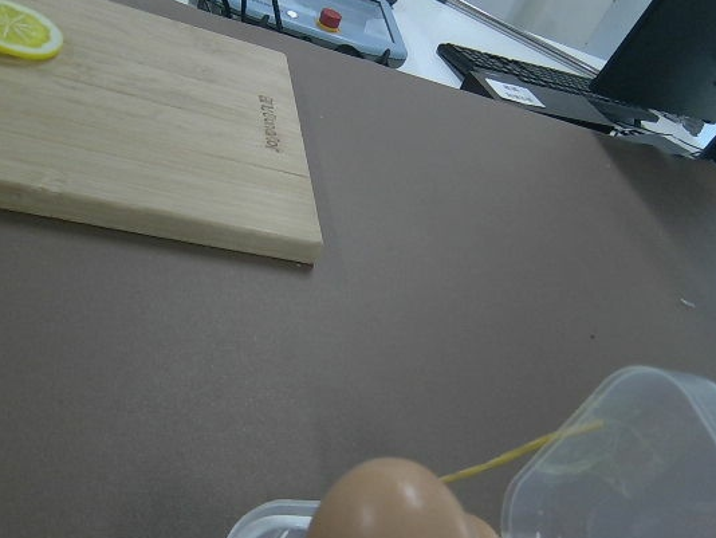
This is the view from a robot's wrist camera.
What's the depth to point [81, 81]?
37.6 cm
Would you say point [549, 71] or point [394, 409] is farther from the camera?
point [549, 71]
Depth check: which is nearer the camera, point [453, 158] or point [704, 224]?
point [453, 158]
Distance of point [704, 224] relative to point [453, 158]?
30.9 cm
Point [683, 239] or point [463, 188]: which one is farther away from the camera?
point [683, 239]
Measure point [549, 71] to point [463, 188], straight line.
75.5 cm
